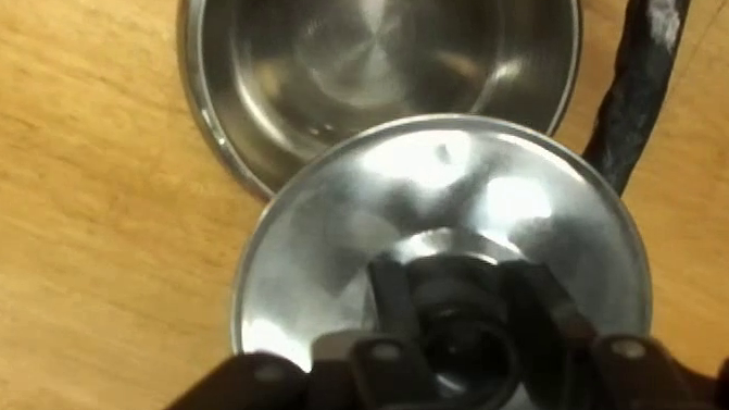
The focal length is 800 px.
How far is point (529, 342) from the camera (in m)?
0.162
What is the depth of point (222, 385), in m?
0.115
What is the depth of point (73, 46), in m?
0.271
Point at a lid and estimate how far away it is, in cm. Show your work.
Location: (324, 247)
Edges: (243, 254), (629, 215)
Span in pixels = sqrt((629 - 243)^2 + (254 - 215)^2) = 388 px
True span ≈ 8.8 cm
Distance = focal length * true span / span in pixels = 800 * 8.8 / 388 = 18.1 cm
